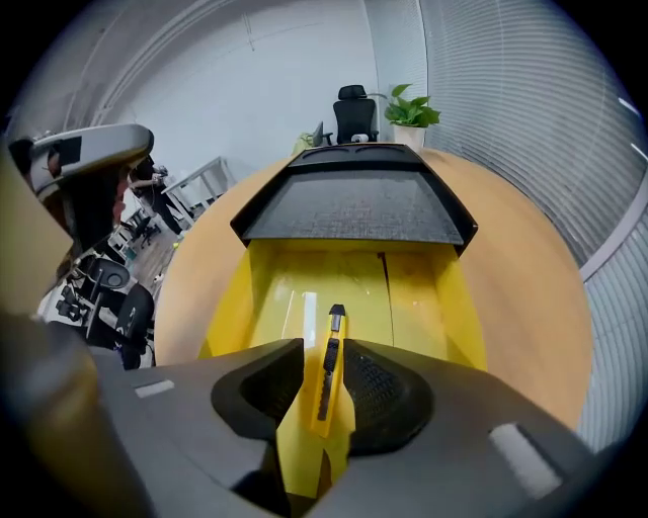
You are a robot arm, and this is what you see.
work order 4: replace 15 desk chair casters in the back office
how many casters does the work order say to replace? 15 casters
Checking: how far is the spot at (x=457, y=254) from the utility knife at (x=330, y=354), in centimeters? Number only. 13.1
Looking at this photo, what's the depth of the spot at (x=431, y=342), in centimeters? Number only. 10.1
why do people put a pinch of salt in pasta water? it seasons the pasta while it cooks so it doesn't taste bland.
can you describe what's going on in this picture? a gripper is reaching over a yellow box with a black end, sitting on a rounded wooden table, and a yellow and black cutter is between its jaws. behind the table there's a black office chair and a potted plant against a white wall. people and more chairs are off to the left, and pale slatted blinds cover the right side.
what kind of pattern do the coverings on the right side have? thin horizontal slats
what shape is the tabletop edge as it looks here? rounded, curved
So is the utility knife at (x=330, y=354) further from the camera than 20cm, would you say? No
